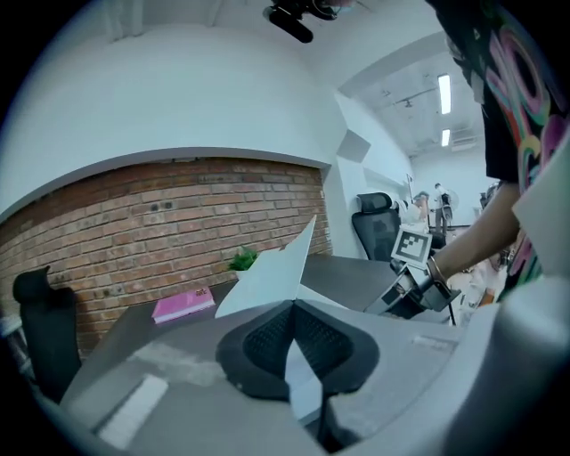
1. How far does the camera sit from the spot at pixel 176,160, in centimeters?
Its depth is about 51.7 cm.
2. Does the spot at pixel 318,157 appear deeper in the image than the spot at pixel 329,232?
Nope.
3. From this vantage point, how far off is the spot at pixel 369,153, in centimeters?
I'd estimate 130.8 cm.
4. What's the range from the camera to the spot at pixel 334,152, in centimeters?
88.8 cm.
5. Where along the depth axis is the spot at pixel 363,250, counting from the camera, in centimeters?
95.2 cm or so.
6. How far away does the spot at pixel 180,132 sit from the point where this was shot, in centimeters?
Around 41.6 cm.
7. Not the pixel distance, the real one: how far is the spot at pixel 318,157 from the spot at pixel 369,153, in centimeters?
94.8 cm
